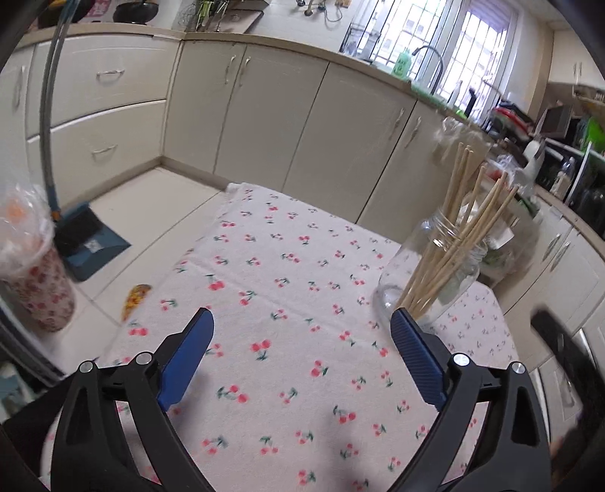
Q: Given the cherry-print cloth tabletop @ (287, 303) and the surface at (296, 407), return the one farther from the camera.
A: The cherry-print cloth tabletop @ (287, 303).
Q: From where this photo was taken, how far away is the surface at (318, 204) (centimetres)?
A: Approx. 106.2 cm.
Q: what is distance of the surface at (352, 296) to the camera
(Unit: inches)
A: Approx. 9.3 in.
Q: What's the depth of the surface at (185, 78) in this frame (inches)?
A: Approx. 32.2 in.
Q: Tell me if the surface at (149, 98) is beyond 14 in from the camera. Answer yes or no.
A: Yes.
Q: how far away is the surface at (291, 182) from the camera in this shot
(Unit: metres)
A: Approx. 1.031 m.
